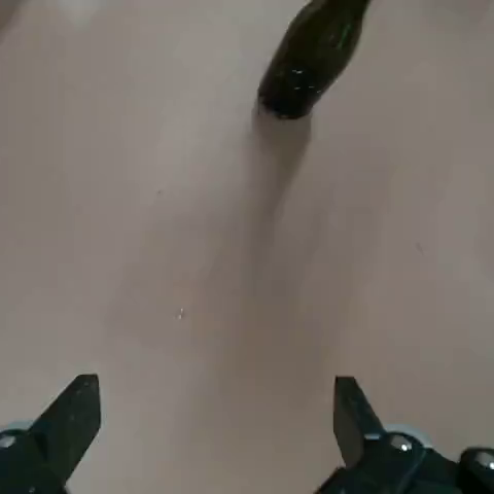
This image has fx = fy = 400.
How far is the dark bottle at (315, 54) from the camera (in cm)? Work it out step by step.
Actual size: about 8.3 cm
Edge pixels: (283, 38), (344, 69)
Size in pixels = sqrt((344 - 283)^2 + (69 - 38)^2) = 68 px
Depth = focal length * actual size / size in pixels = 400 * 8.3 / 68 = 48.8 cm
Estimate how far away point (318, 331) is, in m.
0.56
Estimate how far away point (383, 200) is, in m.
0.61
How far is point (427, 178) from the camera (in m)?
0.64
